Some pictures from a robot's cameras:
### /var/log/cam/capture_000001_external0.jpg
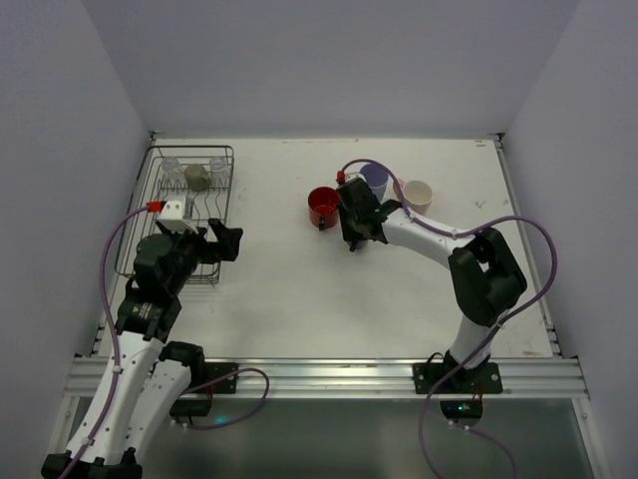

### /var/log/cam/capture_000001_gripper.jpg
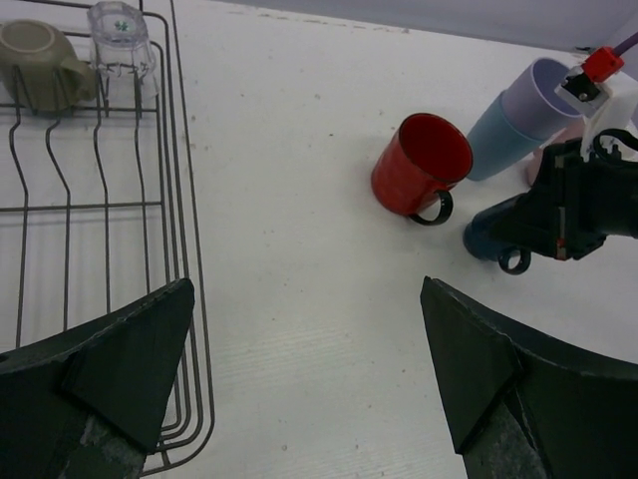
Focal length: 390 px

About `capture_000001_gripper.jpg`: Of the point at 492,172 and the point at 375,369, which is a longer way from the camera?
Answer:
point at 492,172
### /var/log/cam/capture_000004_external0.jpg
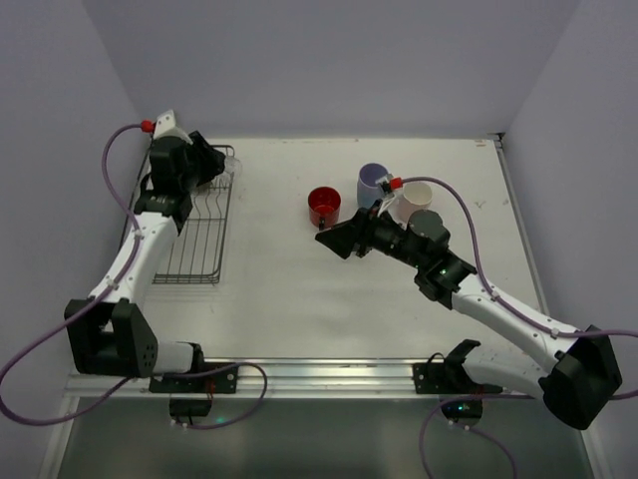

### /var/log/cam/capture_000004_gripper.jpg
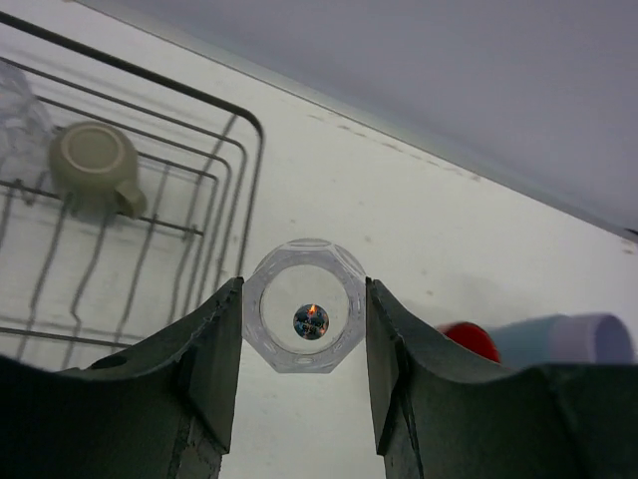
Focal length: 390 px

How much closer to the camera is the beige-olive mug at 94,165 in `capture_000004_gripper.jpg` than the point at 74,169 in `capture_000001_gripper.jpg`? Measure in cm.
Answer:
8.2
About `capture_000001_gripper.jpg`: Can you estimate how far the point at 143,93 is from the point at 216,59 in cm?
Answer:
10.8
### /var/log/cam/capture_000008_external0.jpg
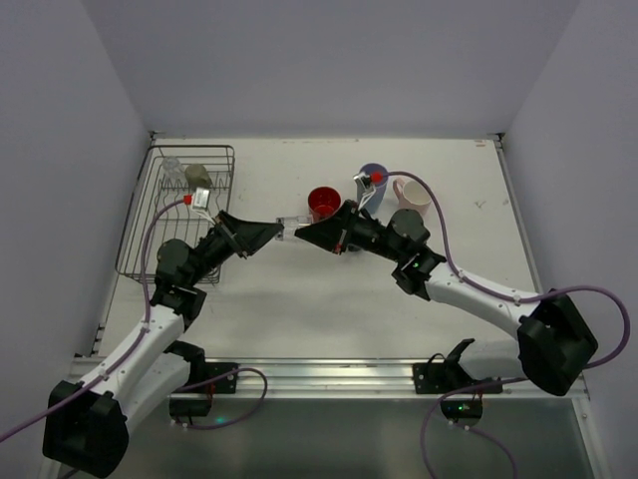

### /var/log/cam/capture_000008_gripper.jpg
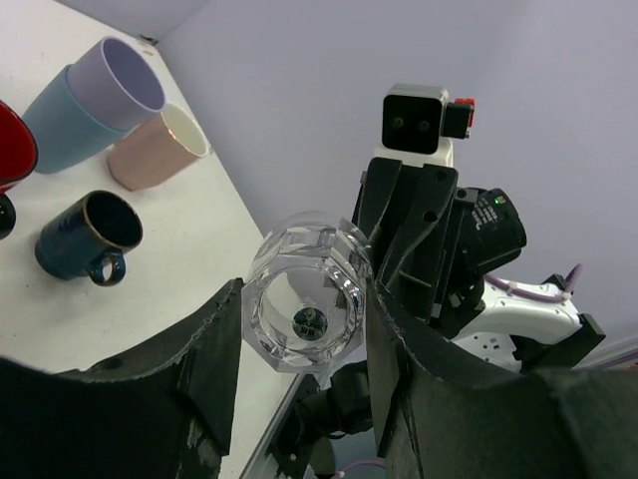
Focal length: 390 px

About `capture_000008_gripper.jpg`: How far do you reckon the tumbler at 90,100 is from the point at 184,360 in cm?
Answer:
35.9
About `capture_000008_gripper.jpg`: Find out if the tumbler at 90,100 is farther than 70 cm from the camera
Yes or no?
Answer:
No.
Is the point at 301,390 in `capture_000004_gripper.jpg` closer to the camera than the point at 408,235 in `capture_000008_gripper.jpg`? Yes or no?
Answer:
No.
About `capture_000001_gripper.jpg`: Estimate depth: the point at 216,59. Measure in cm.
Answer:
47.7
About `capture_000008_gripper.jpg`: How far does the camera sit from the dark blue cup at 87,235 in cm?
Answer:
33.6
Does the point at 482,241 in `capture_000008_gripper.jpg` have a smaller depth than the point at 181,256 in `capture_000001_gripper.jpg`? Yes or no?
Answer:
Yes.
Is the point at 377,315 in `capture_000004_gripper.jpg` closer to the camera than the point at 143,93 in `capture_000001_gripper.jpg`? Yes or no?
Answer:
Yes.
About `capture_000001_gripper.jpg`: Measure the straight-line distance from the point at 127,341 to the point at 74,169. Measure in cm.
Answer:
33.8
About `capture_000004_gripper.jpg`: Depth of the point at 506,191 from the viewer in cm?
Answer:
62.1
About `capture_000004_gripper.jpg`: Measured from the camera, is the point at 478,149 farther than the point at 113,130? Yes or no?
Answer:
Yes.
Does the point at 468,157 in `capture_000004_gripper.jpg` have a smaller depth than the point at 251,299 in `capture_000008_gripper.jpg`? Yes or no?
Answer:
No.
